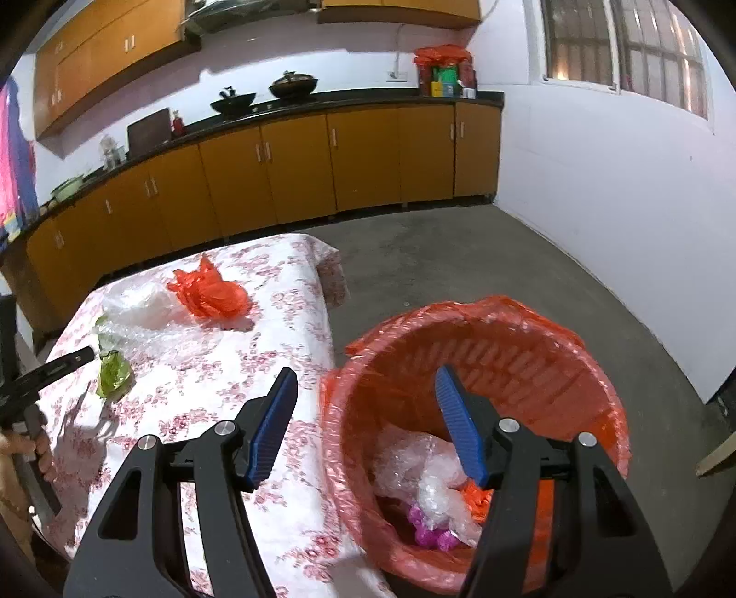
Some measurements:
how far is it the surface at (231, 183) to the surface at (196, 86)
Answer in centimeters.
approximately 99 centimeters
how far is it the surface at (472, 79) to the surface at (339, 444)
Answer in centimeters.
approximately 231 centimeters
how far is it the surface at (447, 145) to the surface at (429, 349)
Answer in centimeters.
approximately 168 centimeters
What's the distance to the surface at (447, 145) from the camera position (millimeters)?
approximately 1559 millimeters
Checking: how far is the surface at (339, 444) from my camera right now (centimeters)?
approximately 19 centimeters
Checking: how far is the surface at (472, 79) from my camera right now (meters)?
approximately 1.51 meters
